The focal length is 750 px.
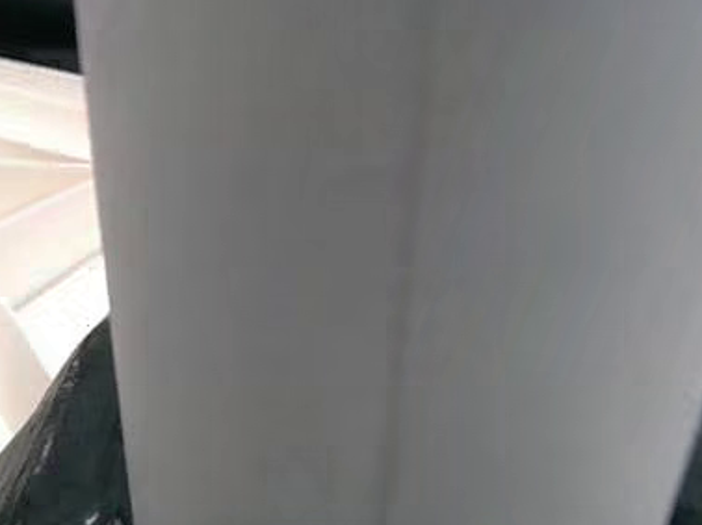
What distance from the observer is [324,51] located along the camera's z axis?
0.046 metres

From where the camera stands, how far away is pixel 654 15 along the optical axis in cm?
4.6

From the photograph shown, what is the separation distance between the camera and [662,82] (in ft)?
0.158

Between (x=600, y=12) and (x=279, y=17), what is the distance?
0.063 feet

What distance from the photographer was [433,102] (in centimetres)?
4.7

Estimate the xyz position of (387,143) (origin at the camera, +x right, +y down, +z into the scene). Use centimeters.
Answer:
(0.2, -0.8, 4.8)

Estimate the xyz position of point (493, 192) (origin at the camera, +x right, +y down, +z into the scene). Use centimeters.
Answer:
(0.9, -0.5, 4.9)

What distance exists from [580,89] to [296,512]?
34 millimetres

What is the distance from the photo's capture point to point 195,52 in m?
0.049

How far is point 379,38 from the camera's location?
4.6 cm

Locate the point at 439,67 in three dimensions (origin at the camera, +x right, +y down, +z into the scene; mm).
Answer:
(5, -12, 46)

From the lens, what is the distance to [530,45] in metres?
0.046

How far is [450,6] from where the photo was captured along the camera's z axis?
0.045 meters

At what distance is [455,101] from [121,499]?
0.039 metres

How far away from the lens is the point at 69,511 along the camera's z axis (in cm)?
5.7
